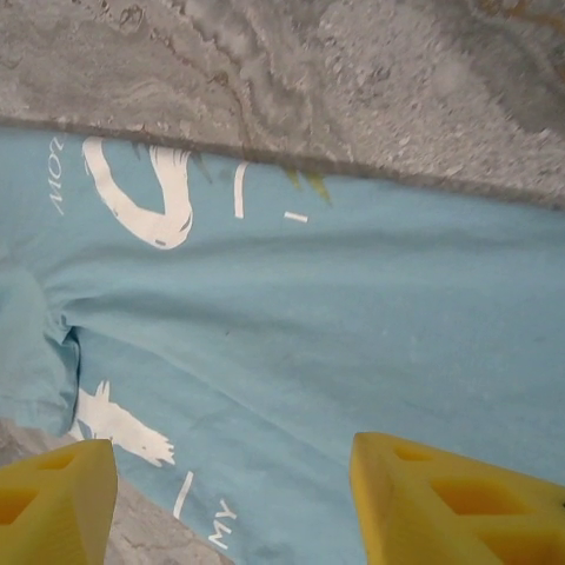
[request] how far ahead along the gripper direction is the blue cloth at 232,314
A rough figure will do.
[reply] 6 in from the fingertips.
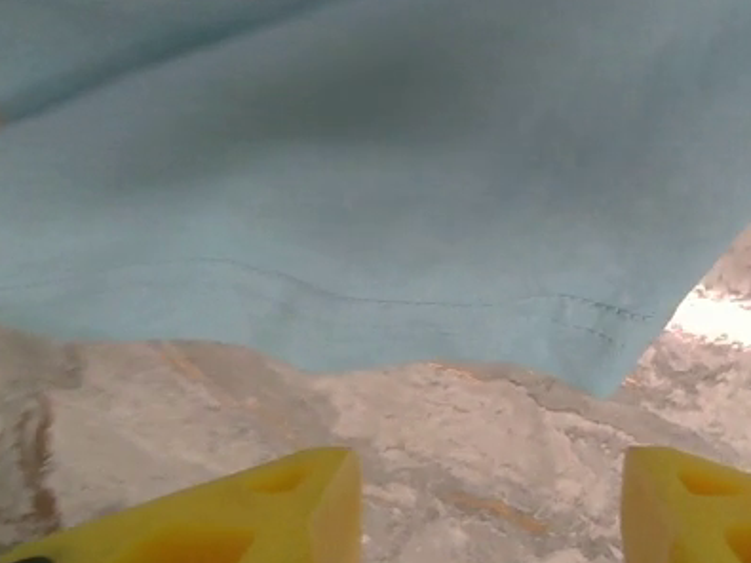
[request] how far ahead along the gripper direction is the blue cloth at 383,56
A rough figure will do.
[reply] 3 in from the fingertips.
